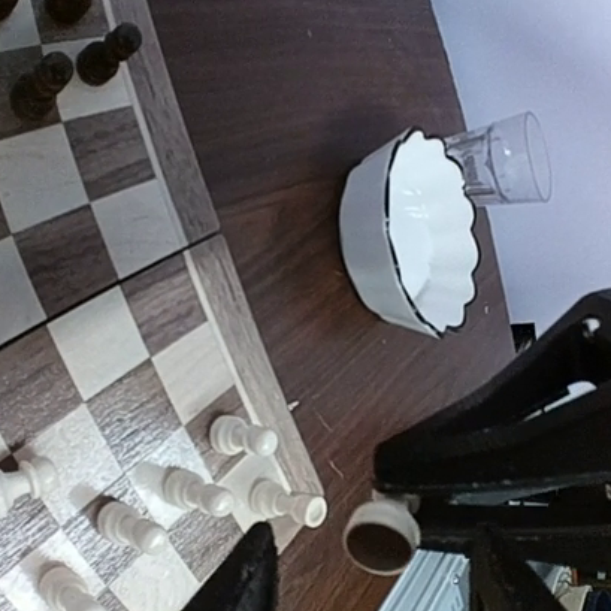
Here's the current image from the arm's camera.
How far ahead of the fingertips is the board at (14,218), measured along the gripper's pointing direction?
6.0 cm in the pointing direction.
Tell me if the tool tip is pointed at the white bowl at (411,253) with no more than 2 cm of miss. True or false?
false
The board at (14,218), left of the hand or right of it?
Left, no doubt.
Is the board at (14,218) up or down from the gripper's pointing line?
To aim directly at the board at (14,218), the end effector must shift, in its own frame, up.
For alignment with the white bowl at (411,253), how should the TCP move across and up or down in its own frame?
Move 2.7 cm to the right and 4.7 cm down.
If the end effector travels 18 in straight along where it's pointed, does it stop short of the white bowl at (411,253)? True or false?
false
